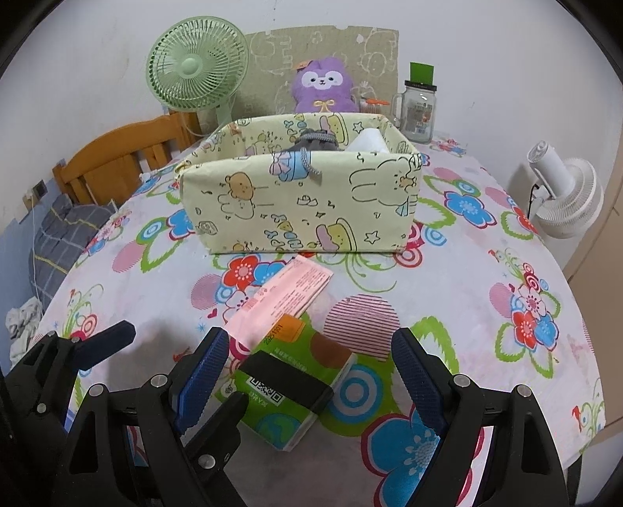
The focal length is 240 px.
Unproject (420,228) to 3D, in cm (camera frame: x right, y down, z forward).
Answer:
(12.0, -2.8, 24.6)

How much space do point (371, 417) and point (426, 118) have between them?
1.744 ft

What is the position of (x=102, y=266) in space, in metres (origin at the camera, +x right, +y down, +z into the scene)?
(-0.286, 0.013, 0.239)

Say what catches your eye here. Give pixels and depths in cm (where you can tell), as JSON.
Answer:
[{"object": "green fan", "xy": [197, 69]}, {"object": "white fan", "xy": [563, 193]}, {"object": "glass jar", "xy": [420, 111]}, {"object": "purple plush", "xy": [323, 89], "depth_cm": 43.6}, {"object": "pink tissue pack", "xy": [283, 295], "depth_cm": 18.2}, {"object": "green tissue pack", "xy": [295, 386], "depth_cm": 11.9}]

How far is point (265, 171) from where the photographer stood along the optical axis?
0.161 metres

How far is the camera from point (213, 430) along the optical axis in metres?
0.074

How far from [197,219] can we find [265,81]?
536 millimetres

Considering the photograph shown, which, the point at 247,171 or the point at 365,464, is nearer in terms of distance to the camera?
the point at 365,464

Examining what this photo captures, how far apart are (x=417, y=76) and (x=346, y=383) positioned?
548 mm

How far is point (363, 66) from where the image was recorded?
1.524 feet

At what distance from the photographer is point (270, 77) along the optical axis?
50.7 centimetres

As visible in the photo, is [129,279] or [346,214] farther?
[129,279]

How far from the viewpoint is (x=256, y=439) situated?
0.114 metres

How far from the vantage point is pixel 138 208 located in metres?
0.336

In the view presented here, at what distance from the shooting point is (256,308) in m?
0.174

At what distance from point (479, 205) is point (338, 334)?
28.0cm

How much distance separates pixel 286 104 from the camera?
563 millimetres

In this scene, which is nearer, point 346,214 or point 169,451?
point 169,451
